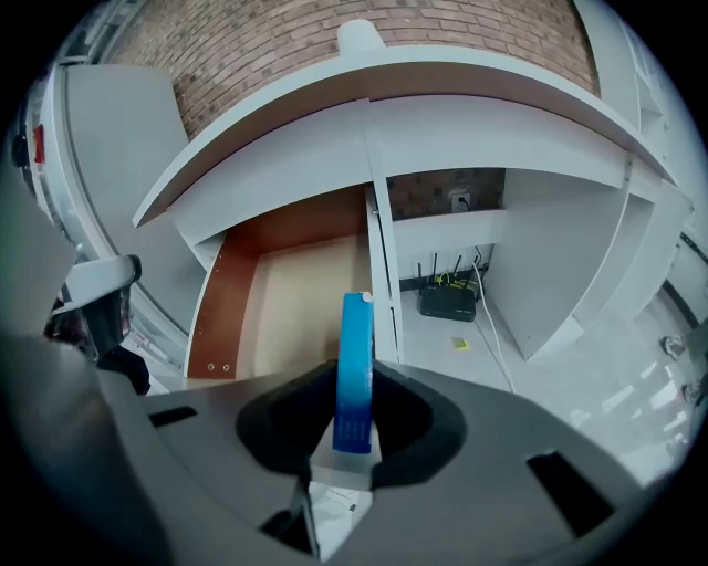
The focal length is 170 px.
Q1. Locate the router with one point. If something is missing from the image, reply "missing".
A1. (449, 301)

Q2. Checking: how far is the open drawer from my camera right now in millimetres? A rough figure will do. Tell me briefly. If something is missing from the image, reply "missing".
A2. About 291 millimeters from the camera.

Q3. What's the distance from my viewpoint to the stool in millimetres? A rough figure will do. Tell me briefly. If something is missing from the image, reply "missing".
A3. missing

